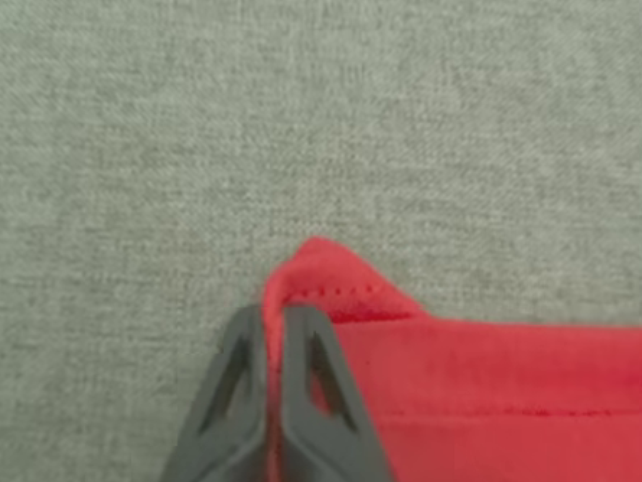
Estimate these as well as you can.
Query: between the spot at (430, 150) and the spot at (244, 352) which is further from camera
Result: the spot at (430, 150)
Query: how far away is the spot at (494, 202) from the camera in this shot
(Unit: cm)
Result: approximately 11.4cm
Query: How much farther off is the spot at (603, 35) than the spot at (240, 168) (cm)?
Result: approximately 2.2cm
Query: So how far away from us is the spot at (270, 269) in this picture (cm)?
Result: approximately 10.4cm
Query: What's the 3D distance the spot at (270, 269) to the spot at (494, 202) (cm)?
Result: approximately 3.8cm
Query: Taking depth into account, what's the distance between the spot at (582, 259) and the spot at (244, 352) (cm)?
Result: approximately 5.6cm
